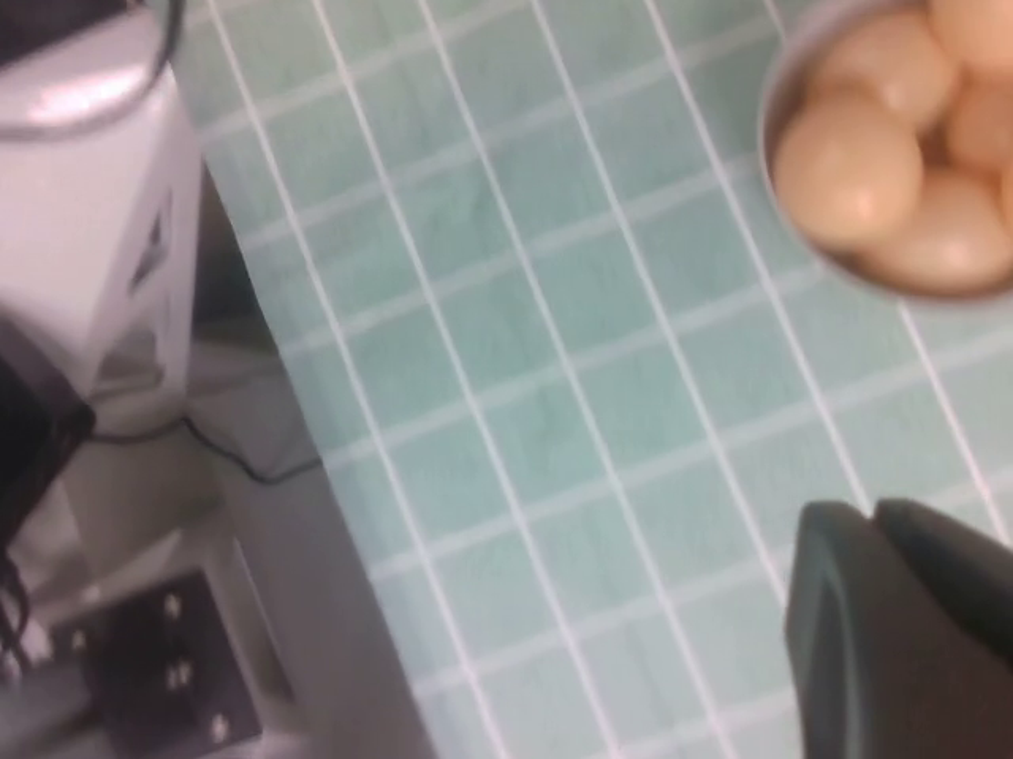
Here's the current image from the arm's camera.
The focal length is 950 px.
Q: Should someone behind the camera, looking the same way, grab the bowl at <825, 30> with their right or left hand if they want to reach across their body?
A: Left
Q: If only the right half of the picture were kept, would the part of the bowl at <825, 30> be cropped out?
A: No
